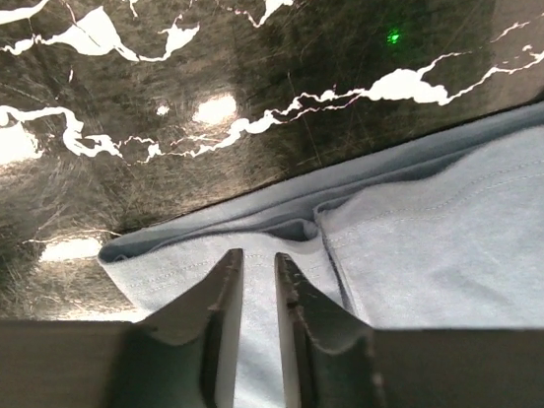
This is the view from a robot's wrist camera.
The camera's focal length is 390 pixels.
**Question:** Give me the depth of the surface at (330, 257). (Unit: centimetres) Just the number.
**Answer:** 17

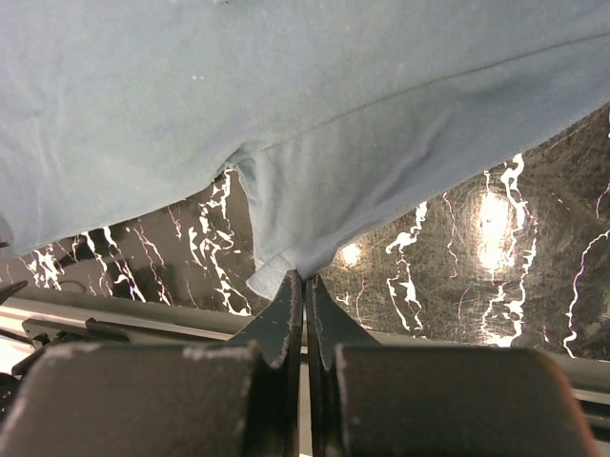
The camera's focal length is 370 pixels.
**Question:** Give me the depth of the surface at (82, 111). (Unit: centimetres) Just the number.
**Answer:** 31

